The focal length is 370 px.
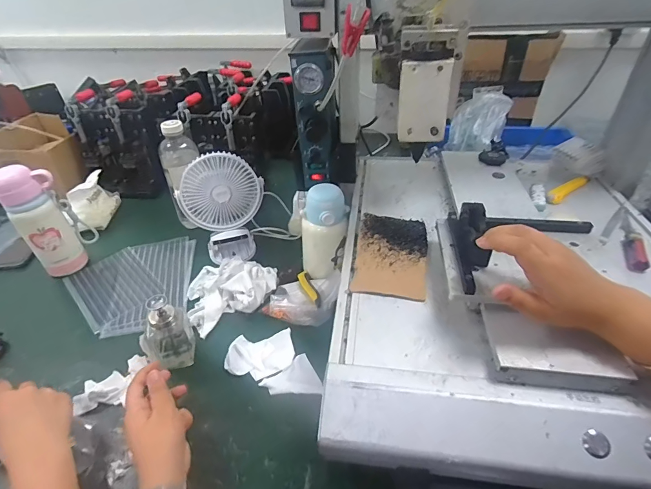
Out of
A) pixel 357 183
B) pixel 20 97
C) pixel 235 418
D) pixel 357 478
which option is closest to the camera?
pixel 357 478

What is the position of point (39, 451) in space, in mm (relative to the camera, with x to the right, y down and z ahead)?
(-299, 215, 389)

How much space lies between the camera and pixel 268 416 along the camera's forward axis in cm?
49.4

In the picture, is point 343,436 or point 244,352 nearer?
point 343,436

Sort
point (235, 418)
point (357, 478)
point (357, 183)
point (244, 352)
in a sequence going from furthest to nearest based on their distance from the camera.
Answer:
point (357, 183) > point (244, 352) > point (235, 418) > point (357, 478)

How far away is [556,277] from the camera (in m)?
0.342

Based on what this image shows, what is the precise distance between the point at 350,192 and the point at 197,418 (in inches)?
16.92

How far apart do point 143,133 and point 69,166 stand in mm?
208

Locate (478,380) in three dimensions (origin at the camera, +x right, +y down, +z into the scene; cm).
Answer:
(15.1, 13.4, 36.8)

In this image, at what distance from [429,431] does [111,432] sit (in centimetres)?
39.8

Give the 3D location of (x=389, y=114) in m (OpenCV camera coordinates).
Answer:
(0.092, -0.188, 0.520)

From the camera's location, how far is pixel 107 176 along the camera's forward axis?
1.012 metres

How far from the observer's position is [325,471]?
444 millimetres

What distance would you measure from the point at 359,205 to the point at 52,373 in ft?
1.770

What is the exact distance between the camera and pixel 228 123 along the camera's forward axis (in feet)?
2.578

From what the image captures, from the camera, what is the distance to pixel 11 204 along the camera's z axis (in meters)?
0.609

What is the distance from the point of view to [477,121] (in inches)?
35.20

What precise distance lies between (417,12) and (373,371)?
41.7cm

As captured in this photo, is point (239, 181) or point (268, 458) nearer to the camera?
point (268, 458)

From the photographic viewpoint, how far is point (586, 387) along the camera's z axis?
355mm

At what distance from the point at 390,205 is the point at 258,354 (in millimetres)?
322

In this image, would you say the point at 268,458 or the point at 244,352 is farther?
the point at 244,352

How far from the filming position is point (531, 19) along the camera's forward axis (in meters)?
0.703
